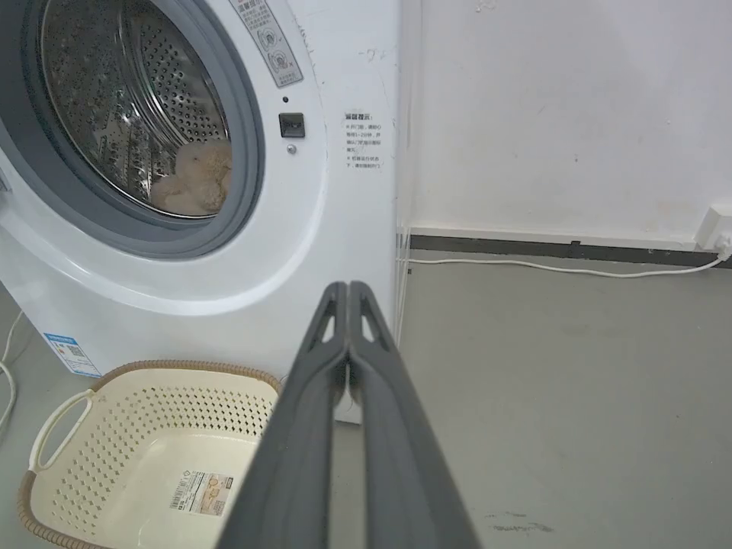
[request] Distance from the spot at (37, 390) to the spot at (531, 365)? (Unit: centimeters) No need to be exact.
[reply] 95 cm.
[request] Distance from the spot at (637, 356) to the spot at (711, 187)? (Unit: centimeters) No need to be exact.
[reply] 41 cm.
[request] Distance from the spot at (693, 113) to the spot at (451, 306)? (Unit: centimeters) No need to be exact.
[reply] 59 cm.
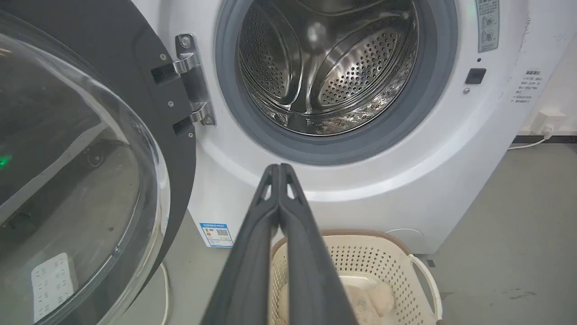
[request] Distance from the spot at (261, 58) to the spot at (336, 175)? (Unit: centimeters) No need to be exact.
[reply] 26 cm.
[request] Distance from the spot at (447, 275) to the spot at (308, 149)? (Unit: centimeters) No need to be exact.
[reply] 50 cm.
[request] Distance from the spot at (335, 38) to the spot at (251, 150)? (Unit: centimeters) No need to be exact.
[reply] 25 cm.
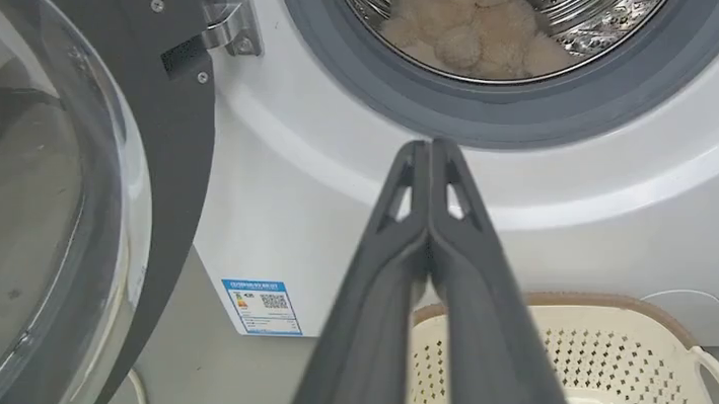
[request] Distance from the spot at (634, 150) to the spot at (96, 373)? (Unit: centimeters) No need to be exact.
[reply] 39 cm.
[request] Distance from the spot at (263, 262) to the spot at (152, 135)? (Unit: centimeters) No need to be exact.
[reply] 25 cm.
[request] Distance from the spot at (594, 182) to the spot at (277, 317)? (Unit: centimeters) No need to be exact.
[reply] 39 cm.
